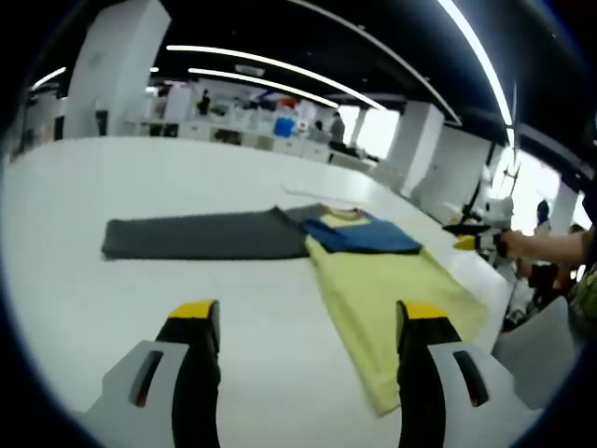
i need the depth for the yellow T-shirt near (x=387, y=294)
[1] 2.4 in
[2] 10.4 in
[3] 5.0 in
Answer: [2] 10.4 in
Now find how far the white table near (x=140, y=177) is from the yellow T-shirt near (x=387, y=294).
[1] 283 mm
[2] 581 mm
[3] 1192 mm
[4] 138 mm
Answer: [2] 581 mm
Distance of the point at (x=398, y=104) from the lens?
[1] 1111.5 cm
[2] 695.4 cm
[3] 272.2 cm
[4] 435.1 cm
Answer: [4] 435.1 cm
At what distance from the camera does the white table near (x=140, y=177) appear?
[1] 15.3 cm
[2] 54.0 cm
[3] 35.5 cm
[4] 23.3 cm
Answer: [3] 35.5 cm
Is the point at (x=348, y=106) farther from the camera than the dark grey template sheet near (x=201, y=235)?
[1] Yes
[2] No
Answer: [1] Yes
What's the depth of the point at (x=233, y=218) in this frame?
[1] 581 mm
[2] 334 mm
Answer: [2] 334 mm
